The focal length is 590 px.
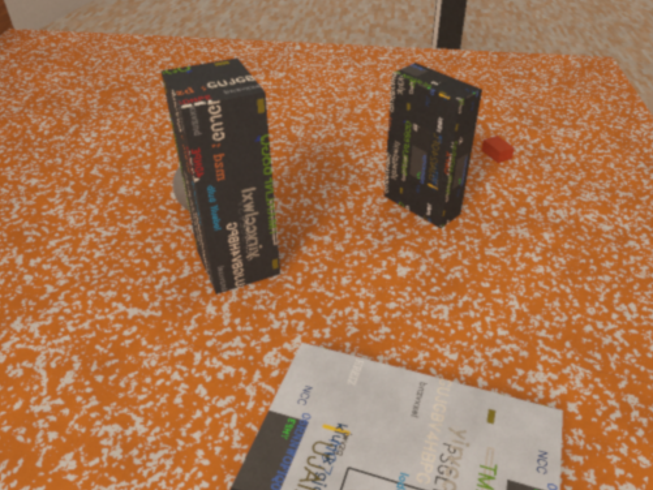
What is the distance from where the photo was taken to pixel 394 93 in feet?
2.03

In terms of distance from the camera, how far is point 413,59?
1023 mm

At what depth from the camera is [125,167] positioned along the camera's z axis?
766 mm

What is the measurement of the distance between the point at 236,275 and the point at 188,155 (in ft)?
0.47

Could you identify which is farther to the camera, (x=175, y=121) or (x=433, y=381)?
(x=175, y=121)

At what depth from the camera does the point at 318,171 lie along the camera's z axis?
2.482ft

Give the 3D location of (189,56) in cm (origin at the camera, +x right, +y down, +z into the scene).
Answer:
(-23.8, -32.9, 102.9)

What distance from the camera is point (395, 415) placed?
0.45 meters

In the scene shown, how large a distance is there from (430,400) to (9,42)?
101.7cm

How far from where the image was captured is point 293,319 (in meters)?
0.56

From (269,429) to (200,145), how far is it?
0.756ft

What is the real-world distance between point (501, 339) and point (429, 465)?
16.8cm

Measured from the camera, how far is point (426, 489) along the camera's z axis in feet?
1.33

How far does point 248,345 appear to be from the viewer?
542 mm

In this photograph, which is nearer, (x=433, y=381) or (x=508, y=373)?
(x=433, y=381)

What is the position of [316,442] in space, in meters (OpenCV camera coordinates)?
(-0.007, 0.145, 0.434)

